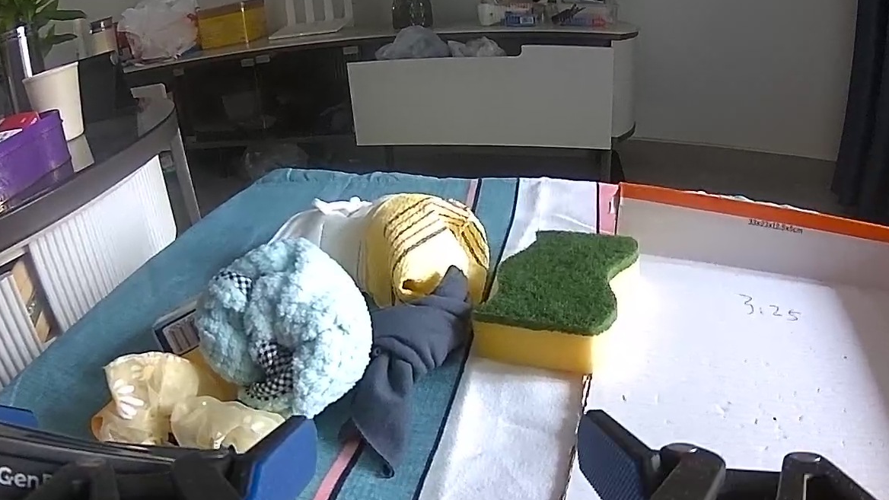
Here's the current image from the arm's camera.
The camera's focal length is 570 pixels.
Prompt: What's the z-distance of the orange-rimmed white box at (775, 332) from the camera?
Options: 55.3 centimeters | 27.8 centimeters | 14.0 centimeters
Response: 27.8 centimeters

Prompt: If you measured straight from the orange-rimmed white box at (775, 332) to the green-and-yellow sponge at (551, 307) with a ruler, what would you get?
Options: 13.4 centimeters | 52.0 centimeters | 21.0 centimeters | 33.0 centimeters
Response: 13.4 centimeters

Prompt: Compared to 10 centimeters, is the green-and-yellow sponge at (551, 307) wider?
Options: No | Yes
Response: No

